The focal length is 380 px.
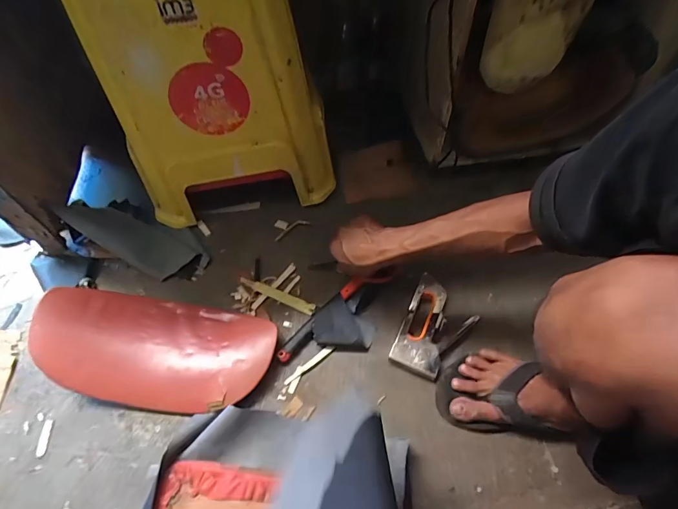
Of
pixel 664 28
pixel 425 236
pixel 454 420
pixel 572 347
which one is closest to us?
pixel 572 347

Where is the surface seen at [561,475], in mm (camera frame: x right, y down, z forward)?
(322, 319, 548)

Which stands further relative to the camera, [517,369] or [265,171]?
[265,171]

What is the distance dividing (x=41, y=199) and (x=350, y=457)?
68.5cm

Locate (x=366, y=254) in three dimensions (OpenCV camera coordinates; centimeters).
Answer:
(4.0, 0.0, 55.5)

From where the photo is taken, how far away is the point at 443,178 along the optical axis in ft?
2.77

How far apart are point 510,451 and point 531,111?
629mm

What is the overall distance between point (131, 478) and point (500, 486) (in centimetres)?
53.3

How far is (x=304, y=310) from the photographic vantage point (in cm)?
67.2

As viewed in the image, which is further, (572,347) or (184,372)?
(184,372)

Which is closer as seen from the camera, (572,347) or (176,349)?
(572,347)

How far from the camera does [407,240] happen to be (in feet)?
1.74

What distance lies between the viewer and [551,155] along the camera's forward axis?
2.700 ft

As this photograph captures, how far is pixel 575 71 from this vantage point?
745 mm

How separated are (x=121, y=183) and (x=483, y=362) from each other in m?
0.84

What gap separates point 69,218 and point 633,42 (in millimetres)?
1092

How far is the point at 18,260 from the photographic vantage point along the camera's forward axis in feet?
2.43

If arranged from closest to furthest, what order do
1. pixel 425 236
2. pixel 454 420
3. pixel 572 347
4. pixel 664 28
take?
1. pixel 572 347
2. pixel 425 236
3. pixel 454 420
4. pixel 664 28

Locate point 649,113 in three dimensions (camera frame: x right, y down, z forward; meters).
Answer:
(0.207, -0.094, 0.252)

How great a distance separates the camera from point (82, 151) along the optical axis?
2.755ft

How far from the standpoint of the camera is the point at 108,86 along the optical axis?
543 mm

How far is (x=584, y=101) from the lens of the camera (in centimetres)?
73.8

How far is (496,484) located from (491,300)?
289mm
